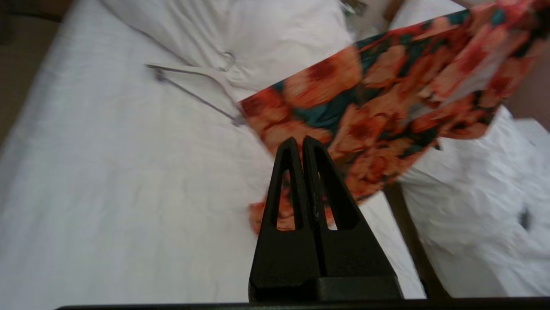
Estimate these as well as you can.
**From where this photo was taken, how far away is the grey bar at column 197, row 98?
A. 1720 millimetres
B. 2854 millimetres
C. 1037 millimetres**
C. 1037 millimetres

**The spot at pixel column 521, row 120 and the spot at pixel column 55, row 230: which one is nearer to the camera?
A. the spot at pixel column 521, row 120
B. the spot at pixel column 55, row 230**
B. the spot at pixel column 55, row 230

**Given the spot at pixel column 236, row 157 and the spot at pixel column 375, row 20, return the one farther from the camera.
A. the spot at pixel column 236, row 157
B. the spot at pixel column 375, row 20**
B. the spot at pixel column 375, row 20

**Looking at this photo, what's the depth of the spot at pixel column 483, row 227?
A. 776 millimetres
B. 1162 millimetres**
B. 1162 millimetres

